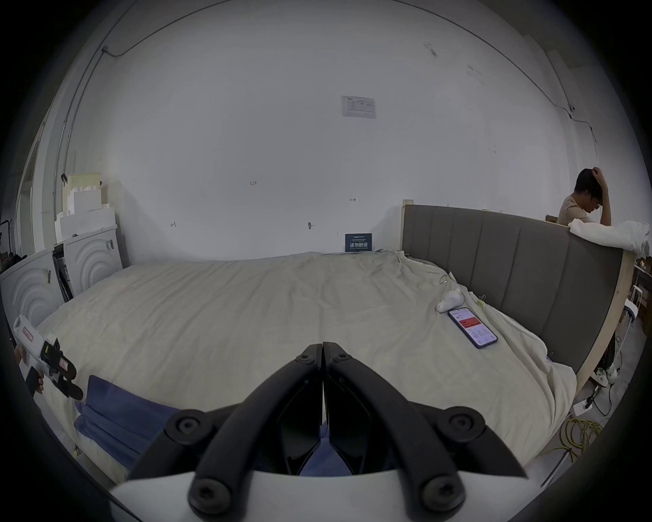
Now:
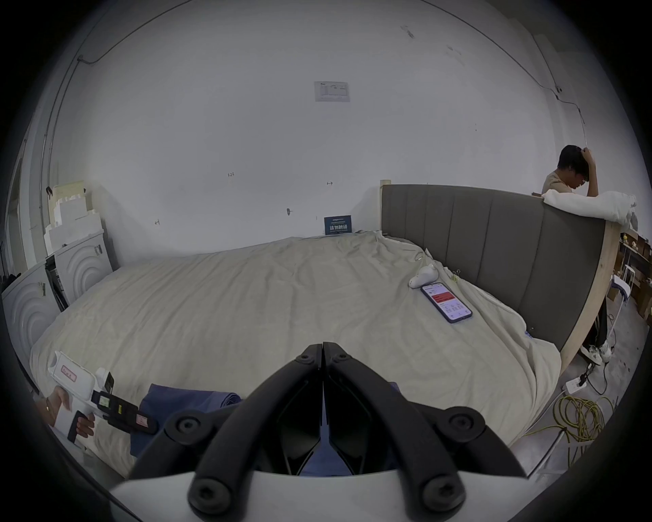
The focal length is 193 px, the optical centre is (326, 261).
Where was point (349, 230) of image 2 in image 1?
[370, 249]
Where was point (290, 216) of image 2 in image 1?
[311, 231]
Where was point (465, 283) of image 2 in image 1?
[491, 308]
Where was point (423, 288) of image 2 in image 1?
[450, 312]
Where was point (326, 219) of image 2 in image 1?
[347, 236]
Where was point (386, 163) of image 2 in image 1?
[410, 183]
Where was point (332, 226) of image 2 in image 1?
[353, 244]
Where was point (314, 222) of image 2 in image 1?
[334, 238]
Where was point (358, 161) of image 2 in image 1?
[382, 179]
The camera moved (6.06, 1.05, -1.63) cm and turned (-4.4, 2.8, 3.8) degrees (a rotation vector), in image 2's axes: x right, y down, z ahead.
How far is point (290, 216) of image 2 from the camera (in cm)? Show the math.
In image 1: (311, 231)
Lens distortion: small
Without the rotation = (311, 231) rotated by (4.4, -2.8, -3.8) degrees = (299, 217)
Parallax in x = 299 - 290 = 9 px, too small to triangulate
Depth by eye ≈ 118.4 cm
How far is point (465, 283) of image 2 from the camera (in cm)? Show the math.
In image 1: (491, 308)
Lens distortion: too large to triangulate
Depth by eye ≈ 46.2 cm
